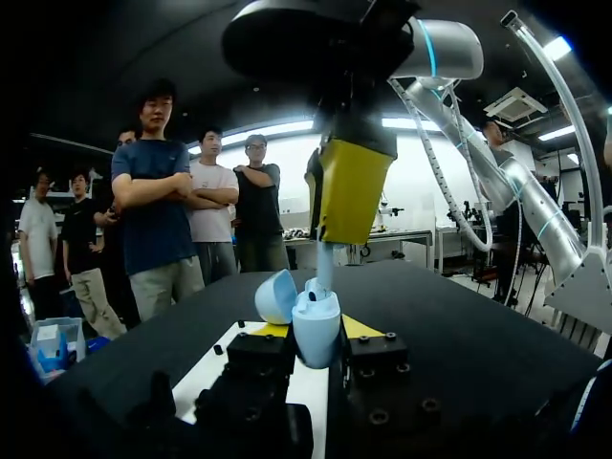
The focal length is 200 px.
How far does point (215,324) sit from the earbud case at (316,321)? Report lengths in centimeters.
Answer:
Best guess: 31.6 centimeters.
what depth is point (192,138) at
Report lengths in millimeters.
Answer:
I'd estimate 2897 millimeters.
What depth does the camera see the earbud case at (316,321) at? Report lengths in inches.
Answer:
It's 3.4 inches away.
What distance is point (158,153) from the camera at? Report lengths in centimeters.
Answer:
Roughly 58.7 centimeters.
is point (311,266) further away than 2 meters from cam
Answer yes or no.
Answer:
Yes.
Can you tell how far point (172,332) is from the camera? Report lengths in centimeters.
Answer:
Maybe 26.3 centimeters.
